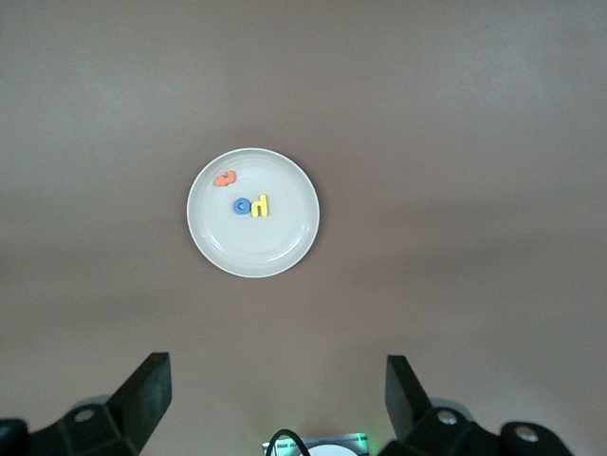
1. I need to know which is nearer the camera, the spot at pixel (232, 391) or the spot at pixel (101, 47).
The spot at pixel (101, 47).
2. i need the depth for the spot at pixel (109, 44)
20.1 inches.
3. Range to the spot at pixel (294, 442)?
26.9 inches.
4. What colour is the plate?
The plate is white.
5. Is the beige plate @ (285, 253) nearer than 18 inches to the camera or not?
No.
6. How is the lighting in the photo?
Soft and somewhat dim
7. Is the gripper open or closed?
The gripper is open.
